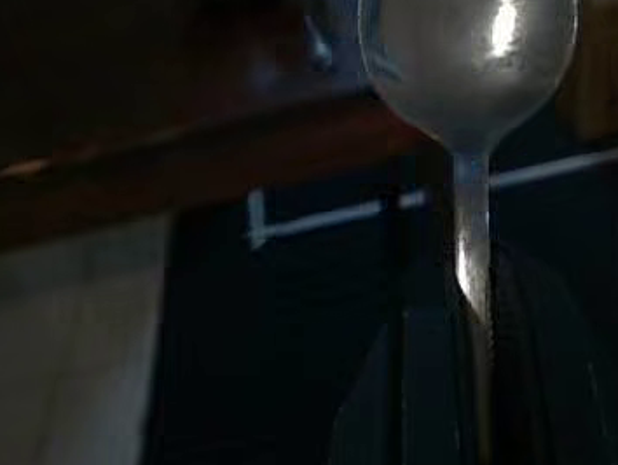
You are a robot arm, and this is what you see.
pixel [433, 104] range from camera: 0.115m
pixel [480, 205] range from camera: 0.108m
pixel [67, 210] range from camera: 0.521m
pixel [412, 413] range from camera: 0.074m
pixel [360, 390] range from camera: 0.080m
